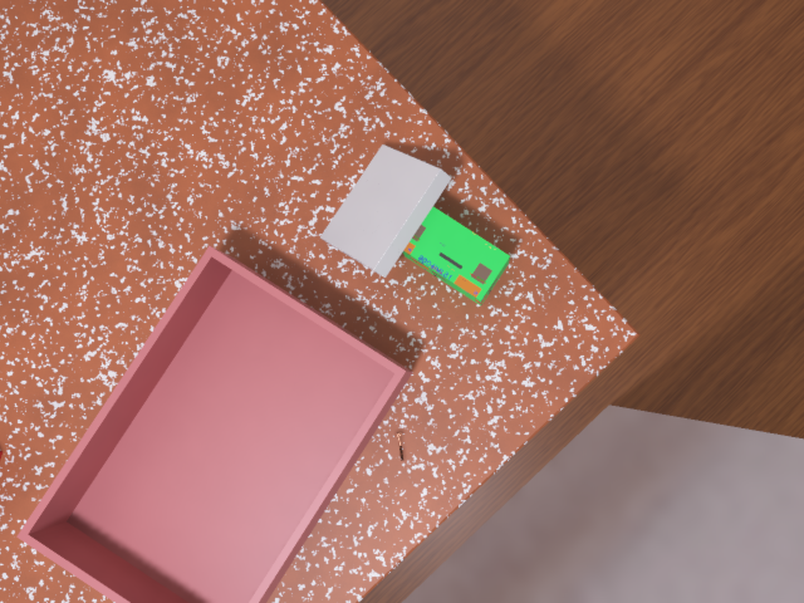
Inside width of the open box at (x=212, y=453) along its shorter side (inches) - 7.1in
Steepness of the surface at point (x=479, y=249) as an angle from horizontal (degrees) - 0 degrees
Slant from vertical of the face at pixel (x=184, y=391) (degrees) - 90 degrees
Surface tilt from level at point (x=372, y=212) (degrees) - 41 degrees
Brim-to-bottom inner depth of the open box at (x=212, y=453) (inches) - 2.8in
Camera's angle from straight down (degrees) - 7 degrees
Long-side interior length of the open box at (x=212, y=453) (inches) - 10.6in
